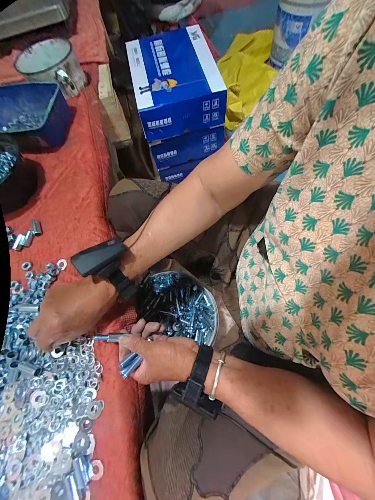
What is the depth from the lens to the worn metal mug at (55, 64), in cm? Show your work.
Opposite edges: (40, 41), (67, 98)
Actual span parallel to the image plane ≈ 16.4 cm
Span in pixels = √((67 − 40)² + (98 − 41)²) = 63 px
Focal length ≈ 210 px
Depth = focal length × actual span / span in pixels = 210 × 16.4 / 63 = 54.7 cm
